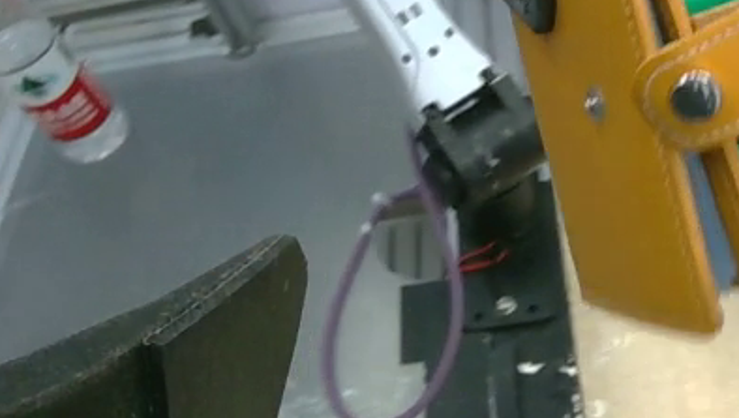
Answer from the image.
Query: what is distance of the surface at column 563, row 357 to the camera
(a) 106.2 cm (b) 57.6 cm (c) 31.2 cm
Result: (b)
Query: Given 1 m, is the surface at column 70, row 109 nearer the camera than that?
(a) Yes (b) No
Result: (a)
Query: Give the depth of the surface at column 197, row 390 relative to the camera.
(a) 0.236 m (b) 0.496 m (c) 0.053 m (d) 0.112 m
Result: (d)
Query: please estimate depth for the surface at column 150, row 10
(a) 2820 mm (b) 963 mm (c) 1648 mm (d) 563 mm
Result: (b)
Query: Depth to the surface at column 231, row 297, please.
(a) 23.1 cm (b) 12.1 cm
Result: (b)
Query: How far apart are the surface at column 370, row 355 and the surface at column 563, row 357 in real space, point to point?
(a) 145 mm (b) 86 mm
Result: (a)
